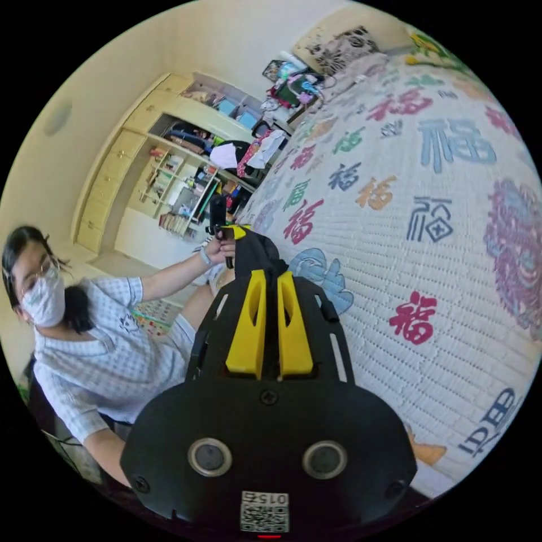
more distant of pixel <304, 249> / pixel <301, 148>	Pixel <301, 148>
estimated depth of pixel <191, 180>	198.9cm
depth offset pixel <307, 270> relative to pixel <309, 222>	-4.3cm
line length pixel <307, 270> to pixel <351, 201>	13.2cm
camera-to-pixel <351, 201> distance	21.5cm
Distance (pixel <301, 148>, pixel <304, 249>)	54.2cm
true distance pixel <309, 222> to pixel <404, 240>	18.5cm
